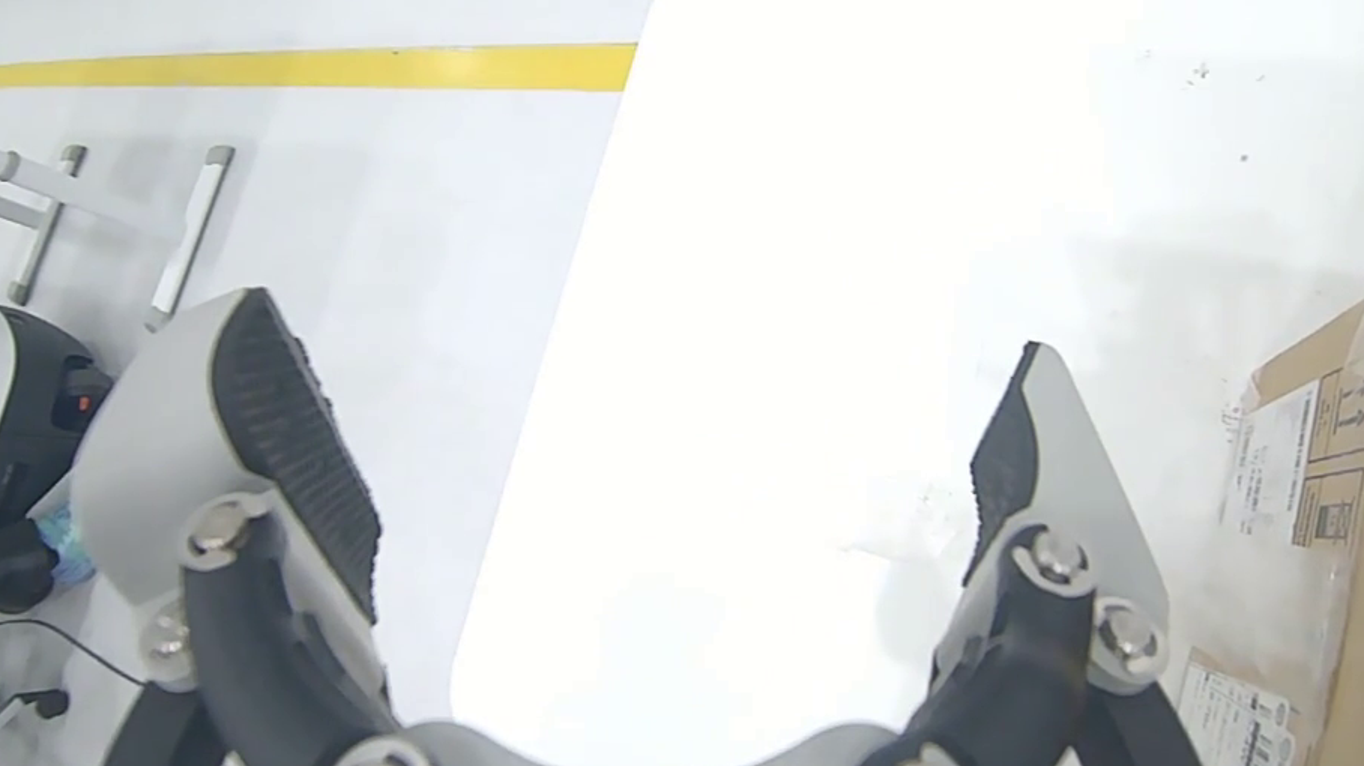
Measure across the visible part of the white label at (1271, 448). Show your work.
Real size ~ 6.2 cm
Edges: (1255, 535), (1281, 396)
Size in the image = sqrt((1281 - 1255)**2 + (535 - 396)**2) = 141 px
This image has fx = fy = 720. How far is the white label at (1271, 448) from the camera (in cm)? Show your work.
Depth = focal length * real size / size in the image = 720 * 6.2 / 141 = 31.7 cm
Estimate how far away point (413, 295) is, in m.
1.383
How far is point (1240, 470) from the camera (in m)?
0.339
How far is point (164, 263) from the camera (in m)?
1.720
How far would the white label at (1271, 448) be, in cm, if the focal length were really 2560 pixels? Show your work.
Depth = focal length * real size / size in the image = 2560 * 6.2 / 141 = 112.6 cm
